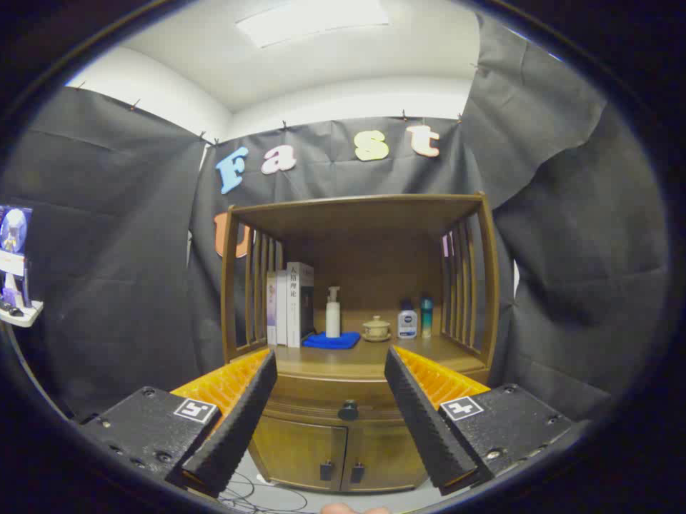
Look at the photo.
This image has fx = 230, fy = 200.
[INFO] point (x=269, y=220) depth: 54 centimeters
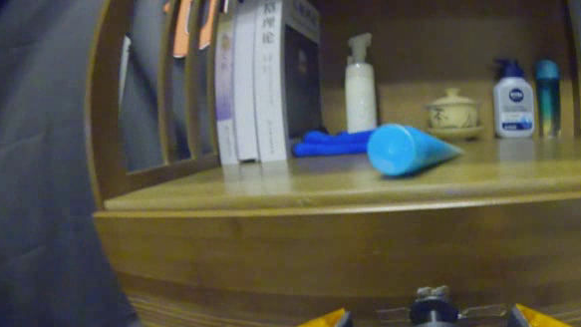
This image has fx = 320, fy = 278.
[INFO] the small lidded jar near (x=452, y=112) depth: 46 centimeters
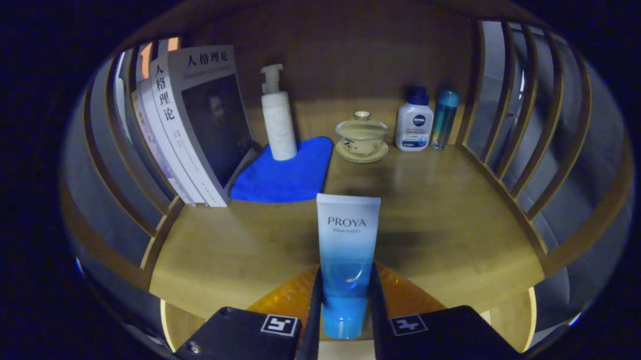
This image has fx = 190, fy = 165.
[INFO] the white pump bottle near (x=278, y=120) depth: 29 centimeters
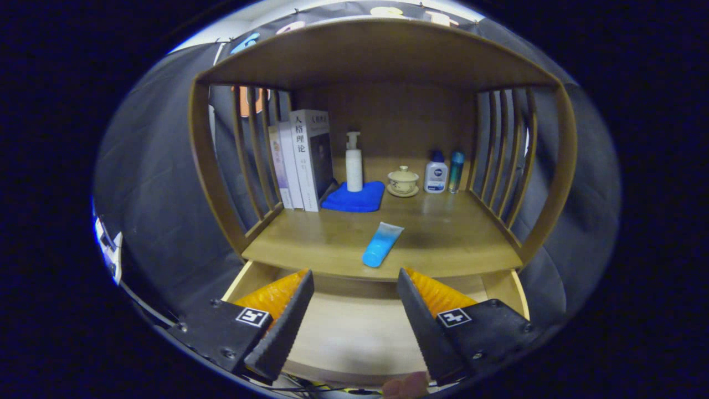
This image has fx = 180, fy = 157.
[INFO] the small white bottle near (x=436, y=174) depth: 46 centimeters
